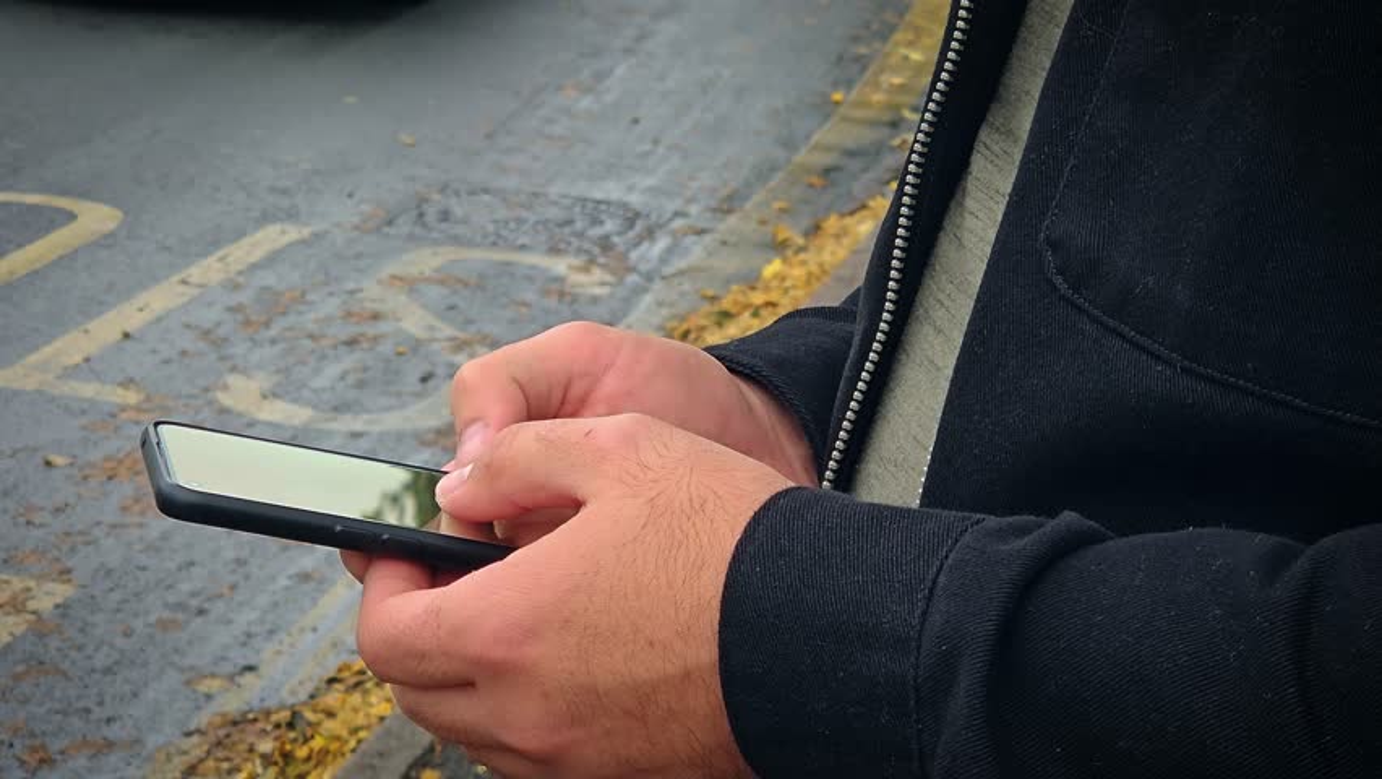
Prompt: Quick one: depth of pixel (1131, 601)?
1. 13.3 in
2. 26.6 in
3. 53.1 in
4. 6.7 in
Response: 2. 26.6 in

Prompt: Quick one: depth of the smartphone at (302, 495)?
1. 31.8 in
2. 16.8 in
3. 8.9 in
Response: 1. 31.8 in

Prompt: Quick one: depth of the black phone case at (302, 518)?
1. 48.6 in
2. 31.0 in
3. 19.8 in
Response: 2. 31.0 in

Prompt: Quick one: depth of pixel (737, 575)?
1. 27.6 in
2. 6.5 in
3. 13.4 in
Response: 1. 27.6 in

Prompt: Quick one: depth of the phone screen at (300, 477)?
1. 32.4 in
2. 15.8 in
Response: 1. 32.4 in

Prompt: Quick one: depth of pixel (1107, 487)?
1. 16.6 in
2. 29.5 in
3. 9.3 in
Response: 2. 29.5 in

